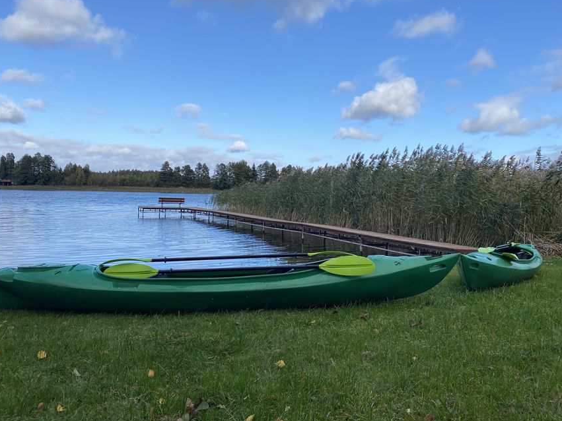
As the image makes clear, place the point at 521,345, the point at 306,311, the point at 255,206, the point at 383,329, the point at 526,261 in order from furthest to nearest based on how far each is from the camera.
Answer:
the point at 255,206 > the point at 526,261 > the point at 306,311 > the point at 383,329 > the point at 521,345

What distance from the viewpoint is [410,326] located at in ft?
13.7

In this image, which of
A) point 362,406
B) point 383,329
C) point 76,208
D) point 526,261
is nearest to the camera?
point 362,406

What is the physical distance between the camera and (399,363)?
3.24 meters

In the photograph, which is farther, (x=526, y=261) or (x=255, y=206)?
(x=255, y=206)

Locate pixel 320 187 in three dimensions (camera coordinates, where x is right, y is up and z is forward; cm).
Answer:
(148, 87, 1704)

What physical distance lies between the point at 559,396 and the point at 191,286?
11.8 feet

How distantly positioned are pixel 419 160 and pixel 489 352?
33.2 ft

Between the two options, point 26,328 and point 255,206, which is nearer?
point 26,328

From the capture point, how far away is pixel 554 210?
9.49m

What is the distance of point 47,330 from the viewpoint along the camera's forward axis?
4407mm

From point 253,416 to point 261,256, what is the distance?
4101mm

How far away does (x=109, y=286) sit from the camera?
5.11 meters

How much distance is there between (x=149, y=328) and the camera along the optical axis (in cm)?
448

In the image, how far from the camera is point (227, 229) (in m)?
20.5

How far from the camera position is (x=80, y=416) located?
265 centimetres

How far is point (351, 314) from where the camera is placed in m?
4.86

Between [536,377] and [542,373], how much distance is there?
0.28 ft

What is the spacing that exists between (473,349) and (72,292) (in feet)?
13.5

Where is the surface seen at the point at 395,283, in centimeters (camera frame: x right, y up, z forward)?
(130, -83, 517)

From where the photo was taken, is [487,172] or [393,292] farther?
[487,172]

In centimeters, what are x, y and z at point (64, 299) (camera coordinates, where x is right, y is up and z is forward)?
(-238, -98, 516)

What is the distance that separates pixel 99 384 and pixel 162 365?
44 cm
